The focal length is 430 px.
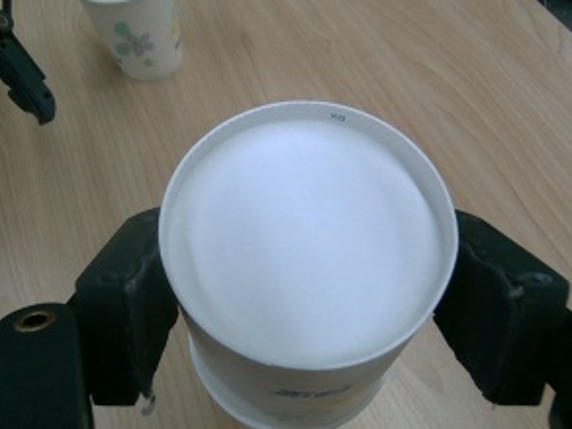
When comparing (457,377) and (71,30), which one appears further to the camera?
(71,30)

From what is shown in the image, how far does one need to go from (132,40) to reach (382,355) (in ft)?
0.983

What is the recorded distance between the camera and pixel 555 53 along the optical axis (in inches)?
13.80

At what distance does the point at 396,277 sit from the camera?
0.078 meters

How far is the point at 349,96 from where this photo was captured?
33.2 centimetres

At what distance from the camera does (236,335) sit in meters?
0.073

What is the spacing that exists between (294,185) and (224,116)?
25.1cm

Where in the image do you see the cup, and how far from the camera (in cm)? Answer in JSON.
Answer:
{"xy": [306, 253], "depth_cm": 8.1}

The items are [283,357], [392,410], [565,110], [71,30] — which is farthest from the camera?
[71,30]

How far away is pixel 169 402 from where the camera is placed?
23.4 cm

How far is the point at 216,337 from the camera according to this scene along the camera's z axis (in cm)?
7.0

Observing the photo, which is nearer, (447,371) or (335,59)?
(447,371)

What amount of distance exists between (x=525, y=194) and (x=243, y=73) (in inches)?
8.89

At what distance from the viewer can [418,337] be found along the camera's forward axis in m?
0.250

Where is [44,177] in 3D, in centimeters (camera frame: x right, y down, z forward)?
(-17.6, -2.7, 30.1)

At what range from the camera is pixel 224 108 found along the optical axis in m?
0.327

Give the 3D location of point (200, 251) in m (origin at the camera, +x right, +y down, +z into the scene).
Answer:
(-0.016, 0.007, 0.080)

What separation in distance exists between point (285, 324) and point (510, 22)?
1.293ft
